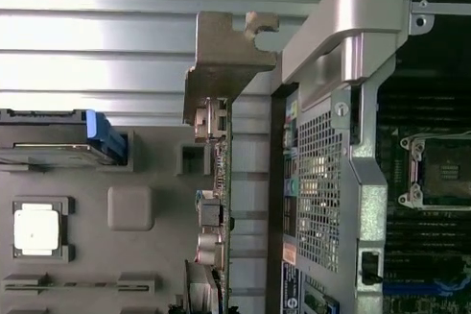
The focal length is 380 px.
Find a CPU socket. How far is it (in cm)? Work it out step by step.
Position in the image: (450, 164)
Edges: (446, 134), (446, 209)
Apparent size = 209 - 134 = 75 px
Real size ≈ 7.4 cm
Distance from the camera = focal length × real size / apparent size = 380 × 7.4 / 75 = 37.5 cm
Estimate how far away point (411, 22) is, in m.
0.219
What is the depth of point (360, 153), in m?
0.233
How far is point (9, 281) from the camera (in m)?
0.356
